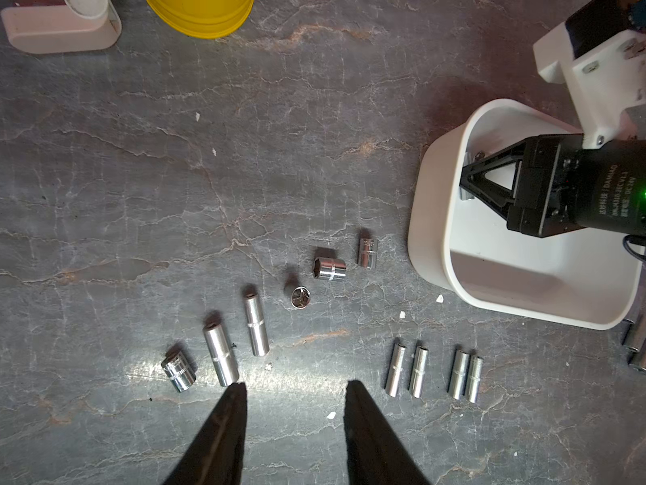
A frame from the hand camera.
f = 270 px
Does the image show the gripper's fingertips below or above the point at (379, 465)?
above
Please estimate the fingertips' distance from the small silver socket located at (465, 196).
~283mm
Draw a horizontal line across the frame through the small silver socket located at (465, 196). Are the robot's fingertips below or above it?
below
